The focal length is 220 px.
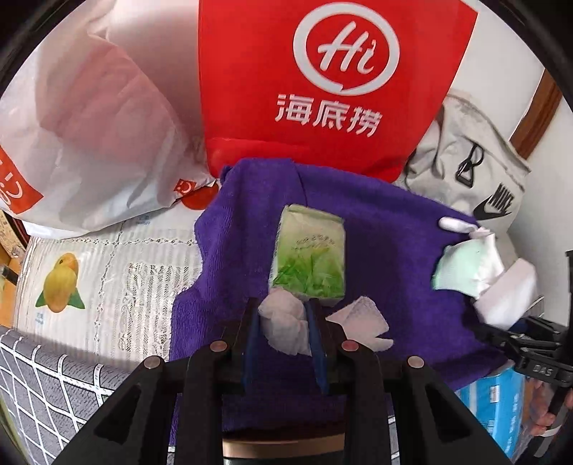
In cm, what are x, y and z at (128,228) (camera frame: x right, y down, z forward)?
(-15.3, -2.0, 17.8)

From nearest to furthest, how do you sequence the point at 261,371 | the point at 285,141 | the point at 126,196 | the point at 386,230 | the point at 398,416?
the point at 398,416 < the point at 261,371 < the point at 126,196 < the point at 285,141 < the point at 386,230

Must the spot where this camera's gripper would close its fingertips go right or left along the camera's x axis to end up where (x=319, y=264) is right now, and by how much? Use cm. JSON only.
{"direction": "right", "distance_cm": 2.7}

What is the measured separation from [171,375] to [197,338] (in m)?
0.05

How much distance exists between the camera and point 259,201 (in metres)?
0.19

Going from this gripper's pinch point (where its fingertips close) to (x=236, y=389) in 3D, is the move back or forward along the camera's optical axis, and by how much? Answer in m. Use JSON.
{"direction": "back", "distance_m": 0.066}

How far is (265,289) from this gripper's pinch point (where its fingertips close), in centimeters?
3.3

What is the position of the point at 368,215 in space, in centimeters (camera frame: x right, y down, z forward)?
(9.3, -3.5, 22.4)

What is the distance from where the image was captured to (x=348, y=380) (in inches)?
2.58

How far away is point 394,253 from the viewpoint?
20.8 centimetres

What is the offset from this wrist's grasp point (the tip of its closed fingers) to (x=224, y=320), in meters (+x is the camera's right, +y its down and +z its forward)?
(-0.035, 0.009, -0.006)

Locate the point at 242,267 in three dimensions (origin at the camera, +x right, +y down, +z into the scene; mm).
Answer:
(-29, 14, 159)

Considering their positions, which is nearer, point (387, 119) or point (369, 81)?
point (369, 81)

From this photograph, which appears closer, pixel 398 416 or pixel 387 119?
pixel 398 416

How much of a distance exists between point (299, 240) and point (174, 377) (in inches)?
4.96

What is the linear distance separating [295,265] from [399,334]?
0.375 feet

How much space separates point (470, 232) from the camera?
19.6 cm

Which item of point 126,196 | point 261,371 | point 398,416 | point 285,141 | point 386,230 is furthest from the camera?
point 386,230

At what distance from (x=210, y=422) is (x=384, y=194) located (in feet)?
0.79

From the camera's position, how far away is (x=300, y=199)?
205 millimetres

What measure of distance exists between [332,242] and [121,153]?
177mm

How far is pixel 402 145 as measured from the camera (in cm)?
19.0

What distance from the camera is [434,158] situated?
22.1 centimetres

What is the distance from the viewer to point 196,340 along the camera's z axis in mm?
111

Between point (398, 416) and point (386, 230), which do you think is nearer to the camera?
point (398, 416)

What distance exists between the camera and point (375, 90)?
13.8 centimetres
